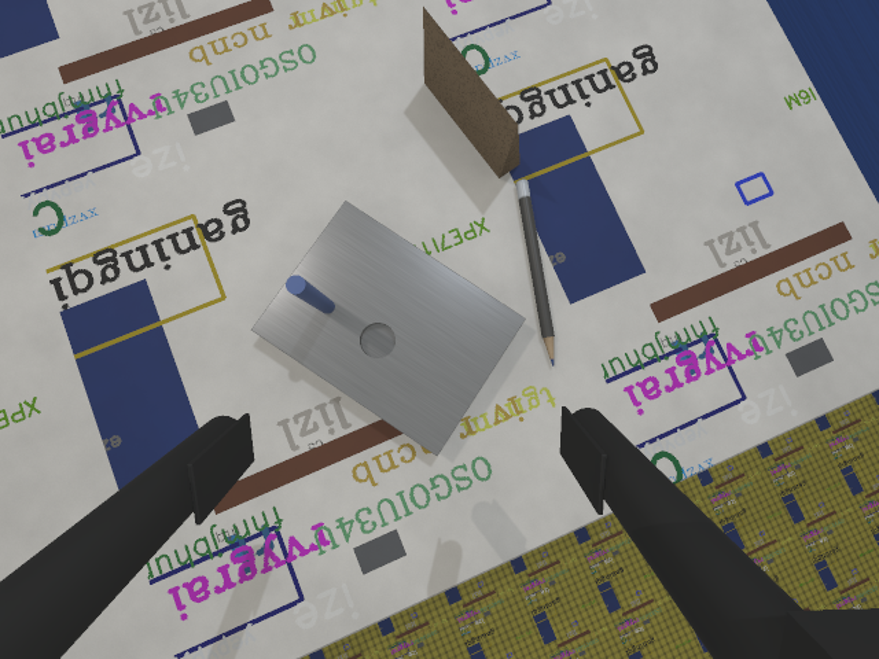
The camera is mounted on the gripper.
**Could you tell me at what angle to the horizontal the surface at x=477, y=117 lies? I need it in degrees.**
about 90 deg

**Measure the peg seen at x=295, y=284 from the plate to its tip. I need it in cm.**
about 6.8 centimetres

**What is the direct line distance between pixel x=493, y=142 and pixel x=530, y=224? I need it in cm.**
about 6.3 centimetres

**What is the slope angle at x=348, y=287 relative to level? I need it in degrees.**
about 0 deg

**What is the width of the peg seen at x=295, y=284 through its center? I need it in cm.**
about 1.0 centimetres

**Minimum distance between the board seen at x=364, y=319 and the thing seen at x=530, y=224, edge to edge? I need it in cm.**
about 1.3 centimetres

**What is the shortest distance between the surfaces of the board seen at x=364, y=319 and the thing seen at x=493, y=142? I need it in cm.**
about 8.4 centimetres

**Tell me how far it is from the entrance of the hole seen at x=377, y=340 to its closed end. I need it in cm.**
about 0.7 centimetres

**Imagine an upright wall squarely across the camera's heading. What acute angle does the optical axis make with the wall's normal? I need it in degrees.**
about 83 deg

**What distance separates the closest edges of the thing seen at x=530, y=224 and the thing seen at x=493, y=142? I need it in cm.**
about 1.1 centimetres

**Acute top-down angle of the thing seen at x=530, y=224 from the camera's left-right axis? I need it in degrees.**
about 82 deg

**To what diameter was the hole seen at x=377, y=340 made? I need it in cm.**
about 2.4 centimetres

